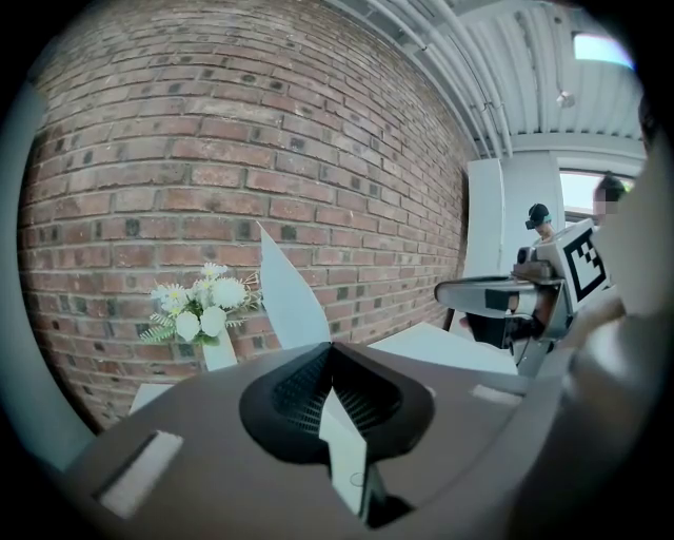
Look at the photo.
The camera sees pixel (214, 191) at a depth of 271mm.
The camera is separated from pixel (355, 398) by 80mm.
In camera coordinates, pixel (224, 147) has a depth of 258mm.
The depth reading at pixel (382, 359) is 79mm.
